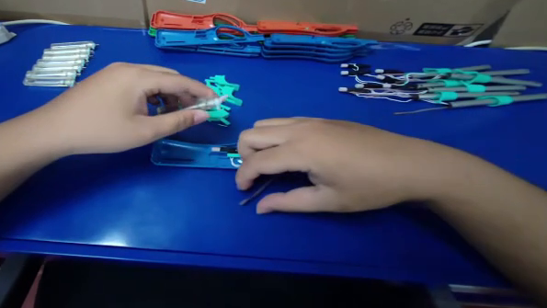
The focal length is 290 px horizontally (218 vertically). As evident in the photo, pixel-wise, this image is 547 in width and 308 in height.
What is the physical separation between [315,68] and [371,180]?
24.9 centimetres

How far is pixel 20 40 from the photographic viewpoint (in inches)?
13.62

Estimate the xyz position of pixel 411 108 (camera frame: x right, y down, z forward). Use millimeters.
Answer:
(156, -72, 382)

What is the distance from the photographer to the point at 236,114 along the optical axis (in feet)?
1.057

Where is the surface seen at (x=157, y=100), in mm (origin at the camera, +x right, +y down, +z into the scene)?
(-107, -63, 256)

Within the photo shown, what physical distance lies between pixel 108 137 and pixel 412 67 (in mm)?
416

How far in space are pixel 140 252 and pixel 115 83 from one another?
17.3cm

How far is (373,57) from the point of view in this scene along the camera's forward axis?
1.436ft

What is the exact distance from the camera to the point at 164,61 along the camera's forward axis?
37.5cm

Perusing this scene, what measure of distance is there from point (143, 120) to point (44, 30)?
0.390 meters

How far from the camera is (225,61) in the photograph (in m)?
0.383

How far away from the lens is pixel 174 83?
204 mm

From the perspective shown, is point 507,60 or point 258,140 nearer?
point 258,140

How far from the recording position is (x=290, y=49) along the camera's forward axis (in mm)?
393

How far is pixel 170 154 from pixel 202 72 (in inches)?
6.97

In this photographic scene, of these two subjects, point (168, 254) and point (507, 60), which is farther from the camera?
point (507, 60)

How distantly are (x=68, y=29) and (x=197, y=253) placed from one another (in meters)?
0.463

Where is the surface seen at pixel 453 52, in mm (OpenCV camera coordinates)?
(271, -207, 492)

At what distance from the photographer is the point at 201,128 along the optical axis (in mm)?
302

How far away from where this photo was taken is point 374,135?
0.227 m
